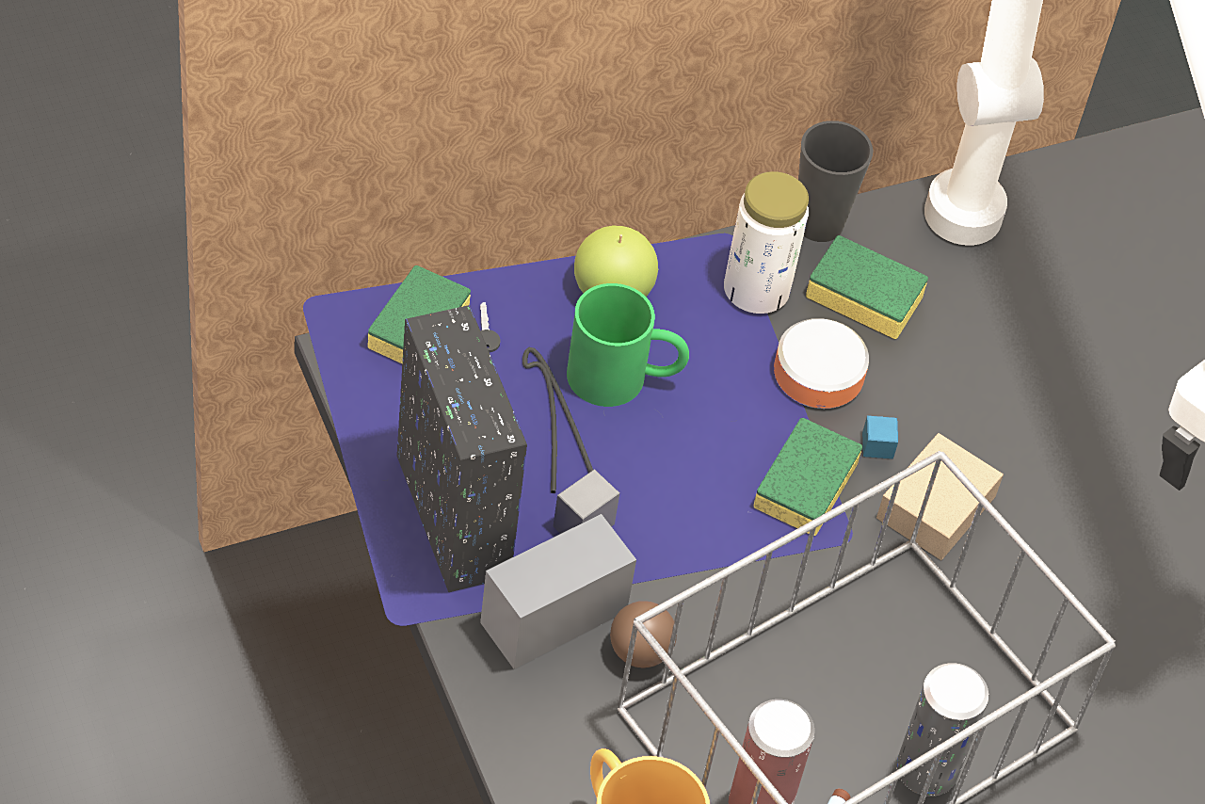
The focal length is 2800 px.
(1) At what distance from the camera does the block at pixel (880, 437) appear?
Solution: Maybe 2.54 meters.
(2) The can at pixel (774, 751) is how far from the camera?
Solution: Roughly 2.21 meters from the viewpoint.
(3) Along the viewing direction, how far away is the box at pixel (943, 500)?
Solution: It's roughly 2.49 meters from the lens.
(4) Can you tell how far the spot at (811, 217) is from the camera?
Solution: It's roughly 2.68 meters from the lens.
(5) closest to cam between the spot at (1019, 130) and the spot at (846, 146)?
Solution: The spot at (846, 146) is nearer the lens.
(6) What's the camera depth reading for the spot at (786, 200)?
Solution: 2.55 meters, roughly.
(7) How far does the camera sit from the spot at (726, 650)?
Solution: Estimated at 2.41 meters.
